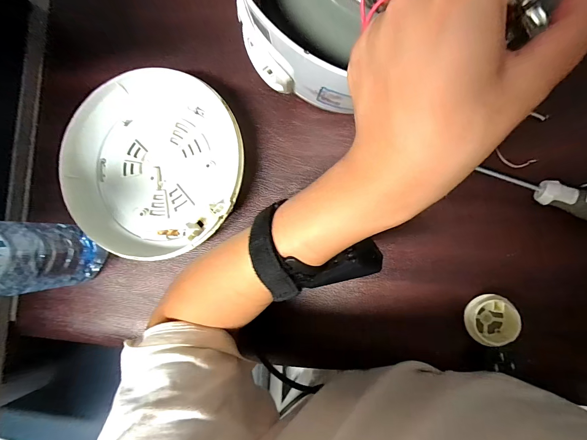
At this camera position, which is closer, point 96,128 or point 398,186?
point 398,186

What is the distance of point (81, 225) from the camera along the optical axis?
34.3 cm

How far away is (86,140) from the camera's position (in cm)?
35.4

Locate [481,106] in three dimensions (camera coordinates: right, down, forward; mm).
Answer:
(77, -47, 128)

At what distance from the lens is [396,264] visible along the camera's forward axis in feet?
1.072

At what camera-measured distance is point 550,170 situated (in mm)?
310

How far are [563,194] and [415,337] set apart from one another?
19.2cm

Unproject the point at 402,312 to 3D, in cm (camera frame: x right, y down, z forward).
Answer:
(11.1, 9.5, 31.9)

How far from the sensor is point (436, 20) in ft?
0.376

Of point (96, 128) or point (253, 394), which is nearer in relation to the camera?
point (253, 394)

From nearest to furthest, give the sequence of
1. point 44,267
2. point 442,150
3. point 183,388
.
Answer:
point 442,150 < point 183,388 < point 44,267

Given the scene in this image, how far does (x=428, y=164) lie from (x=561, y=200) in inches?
9.26

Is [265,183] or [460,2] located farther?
[265,183]

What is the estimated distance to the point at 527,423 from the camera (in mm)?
202

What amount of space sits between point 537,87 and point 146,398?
27.4 cm

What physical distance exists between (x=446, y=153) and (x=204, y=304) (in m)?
0.203

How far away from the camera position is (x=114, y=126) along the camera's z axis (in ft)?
1.213

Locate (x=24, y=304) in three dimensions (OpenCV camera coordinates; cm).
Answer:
(-33.9, 10.7, 39.2)

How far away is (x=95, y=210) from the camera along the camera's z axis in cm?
35.7

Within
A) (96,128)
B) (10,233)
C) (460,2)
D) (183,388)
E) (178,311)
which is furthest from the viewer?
(96,128)

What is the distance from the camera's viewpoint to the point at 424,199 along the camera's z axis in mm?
158

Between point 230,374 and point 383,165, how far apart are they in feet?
0.653

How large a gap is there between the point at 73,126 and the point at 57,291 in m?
0.196
